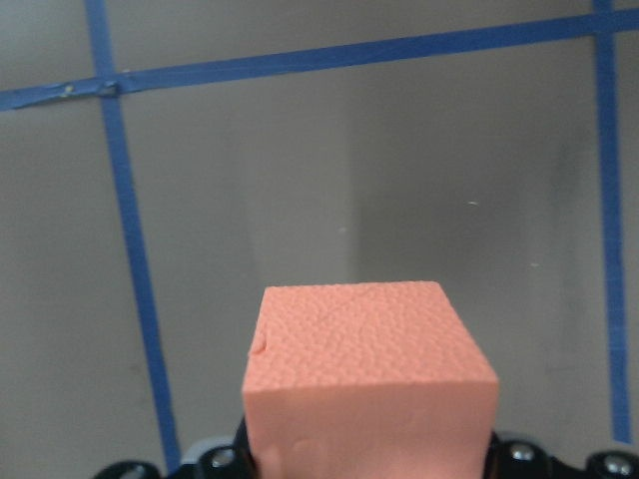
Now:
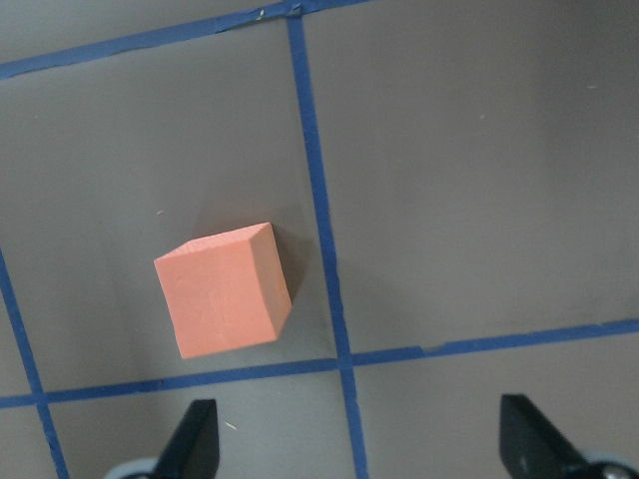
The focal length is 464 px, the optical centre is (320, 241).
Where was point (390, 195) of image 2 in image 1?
hidden
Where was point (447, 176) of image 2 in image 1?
hidden
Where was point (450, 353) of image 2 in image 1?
out of view
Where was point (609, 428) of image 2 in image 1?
out of view
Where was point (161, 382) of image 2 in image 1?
out of view
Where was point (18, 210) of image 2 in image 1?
out of view
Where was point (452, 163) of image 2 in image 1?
hidden
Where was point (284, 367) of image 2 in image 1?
out of view
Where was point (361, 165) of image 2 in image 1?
hidden
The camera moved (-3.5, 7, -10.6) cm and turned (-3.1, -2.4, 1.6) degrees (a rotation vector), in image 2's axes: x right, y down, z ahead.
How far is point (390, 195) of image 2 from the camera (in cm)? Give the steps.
In image 1: hidden, so can't triangulate
Depth: about 34.7 cm
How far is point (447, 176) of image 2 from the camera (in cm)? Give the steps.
In image 1: hidden, so can't triangulate
Depth: about 34.1 cm
